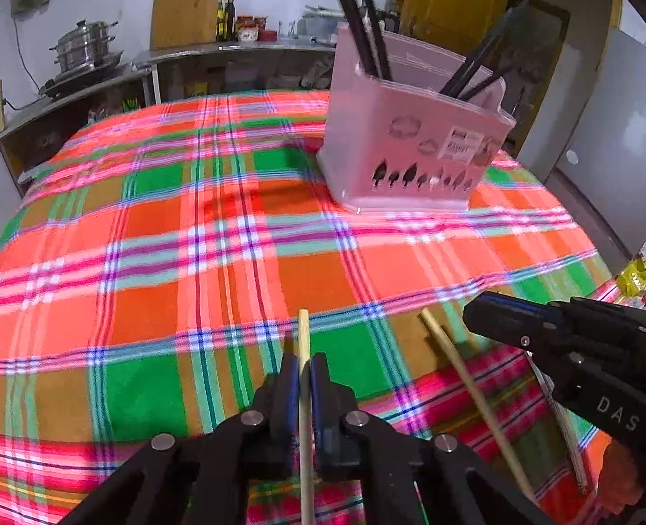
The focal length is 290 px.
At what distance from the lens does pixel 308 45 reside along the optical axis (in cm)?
101.8

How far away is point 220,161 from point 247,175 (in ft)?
0.125

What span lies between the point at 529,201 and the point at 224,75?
4.647 ft

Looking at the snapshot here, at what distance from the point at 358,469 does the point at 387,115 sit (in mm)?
191

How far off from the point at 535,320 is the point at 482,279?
0.101 m

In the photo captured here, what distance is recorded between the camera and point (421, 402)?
136mm

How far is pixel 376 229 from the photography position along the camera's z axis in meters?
0.217

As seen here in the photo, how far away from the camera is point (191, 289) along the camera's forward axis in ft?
0.515

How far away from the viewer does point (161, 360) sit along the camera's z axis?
0.415 ft

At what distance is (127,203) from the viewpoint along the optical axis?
0.197 m

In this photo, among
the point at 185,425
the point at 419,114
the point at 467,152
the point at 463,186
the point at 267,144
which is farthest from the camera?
the point at 267,144

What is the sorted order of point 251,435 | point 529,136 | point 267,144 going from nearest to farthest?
point 251,435 < point 267,144 < point 529,136

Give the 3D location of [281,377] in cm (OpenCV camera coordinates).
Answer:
(-1.5, 4.2, 9.9)

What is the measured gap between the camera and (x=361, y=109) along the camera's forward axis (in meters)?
0.173

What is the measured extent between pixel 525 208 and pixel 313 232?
0.296 meters

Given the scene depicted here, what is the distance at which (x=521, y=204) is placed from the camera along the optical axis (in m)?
0.307

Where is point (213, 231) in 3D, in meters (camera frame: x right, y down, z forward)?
(-0.075, -0.023, 0.188)

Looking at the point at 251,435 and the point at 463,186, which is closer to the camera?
the point at 251,435

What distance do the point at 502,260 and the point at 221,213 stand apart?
0.790 ft

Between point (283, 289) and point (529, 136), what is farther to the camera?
point (529, 136)

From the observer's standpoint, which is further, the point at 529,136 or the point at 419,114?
the point at 529,136

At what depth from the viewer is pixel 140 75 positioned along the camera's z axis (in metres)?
0.717

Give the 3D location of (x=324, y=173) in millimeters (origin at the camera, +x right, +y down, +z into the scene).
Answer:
(2, -82, 255)
